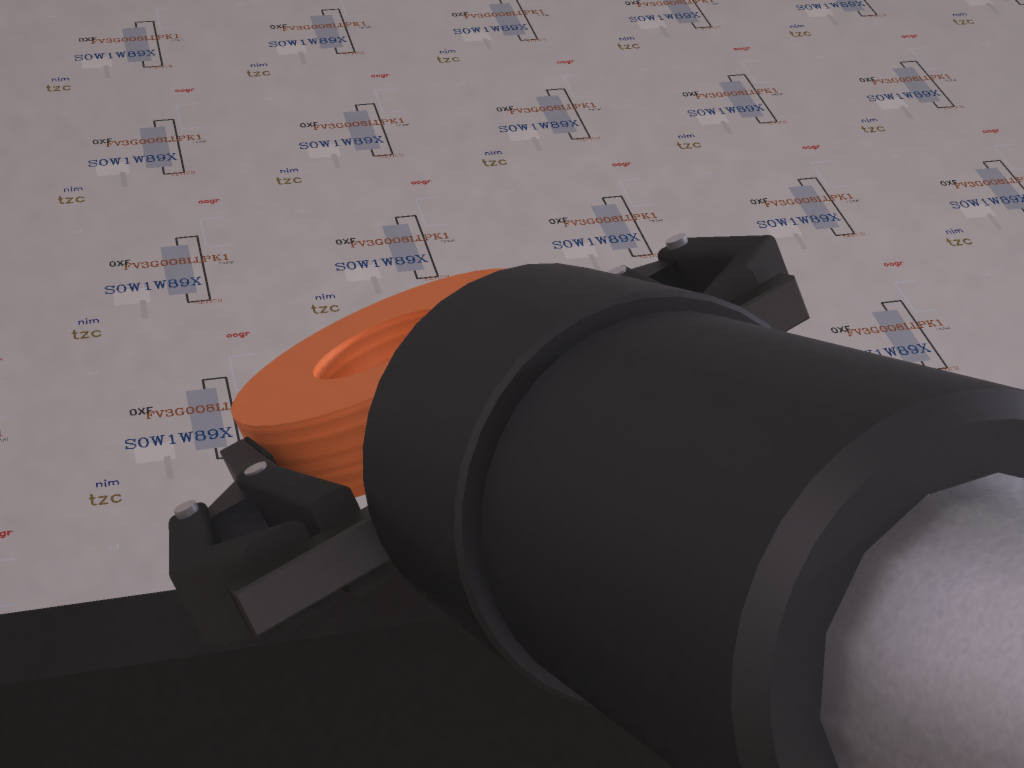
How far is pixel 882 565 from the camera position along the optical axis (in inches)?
7.13

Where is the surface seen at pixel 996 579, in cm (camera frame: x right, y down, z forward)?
(4.7, 1.9, 16.8)

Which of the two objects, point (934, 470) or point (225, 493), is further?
point (225, 493)

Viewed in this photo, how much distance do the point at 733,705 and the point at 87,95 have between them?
2.313m

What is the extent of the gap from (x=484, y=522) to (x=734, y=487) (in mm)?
63

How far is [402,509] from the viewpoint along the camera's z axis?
0.275 m

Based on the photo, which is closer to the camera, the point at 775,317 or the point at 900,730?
the point at 900,730

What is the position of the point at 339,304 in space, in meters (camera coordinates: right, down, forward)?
(-0.206, -0.095, 2.051)

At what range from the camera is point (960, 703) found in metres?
0.163

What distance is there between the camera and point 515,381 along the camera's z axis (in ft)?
0.827

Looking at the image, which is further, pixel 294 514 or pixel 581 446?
pixel 294 514

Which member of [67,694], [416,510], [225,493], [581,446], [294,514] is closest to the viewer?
[581,446]

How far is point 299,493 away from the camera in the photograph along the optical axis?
305mm

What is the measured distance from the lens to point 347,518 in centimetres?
30.0

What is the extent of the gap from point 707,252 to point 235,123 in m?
2.069

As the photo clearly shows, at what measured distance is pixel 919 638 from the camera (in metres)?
0.172

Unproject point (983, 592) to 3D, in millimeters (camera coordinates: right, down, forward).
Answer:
(46, 20, 167)

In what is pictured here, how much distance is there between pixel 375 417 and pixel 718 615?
0.113 metres

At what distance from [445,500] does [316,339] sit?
5.90 inches

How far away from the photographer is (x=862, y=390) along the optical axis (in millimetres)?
196

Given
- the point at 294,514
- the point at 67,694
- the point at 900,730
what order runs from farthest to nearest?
the point at 67,694 → the point at 294,514 → the point at 900,730

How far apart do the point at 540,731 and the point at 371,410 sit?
0.503ft

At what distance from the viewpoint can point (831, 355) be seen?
21.4cm
